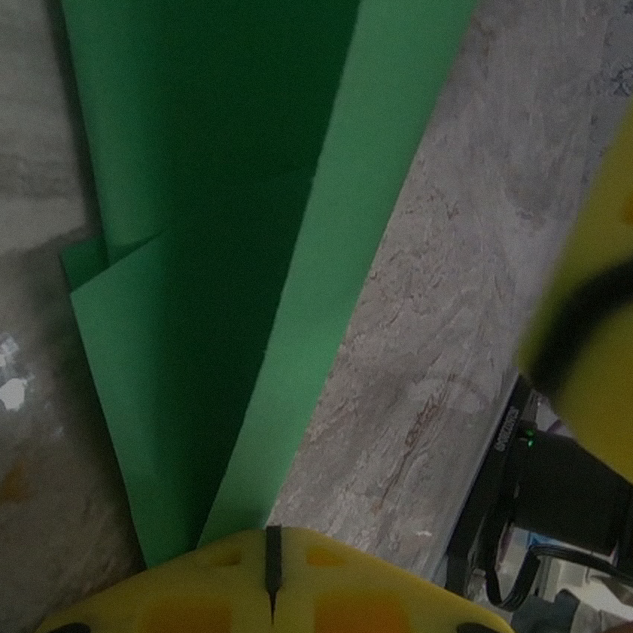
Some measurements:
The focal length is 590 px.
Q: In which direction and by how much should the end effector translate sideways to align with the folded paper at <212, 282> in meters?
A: Left 0.007 meters.
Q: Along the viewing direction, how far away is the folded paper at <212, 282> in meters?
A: 0.066 meters.
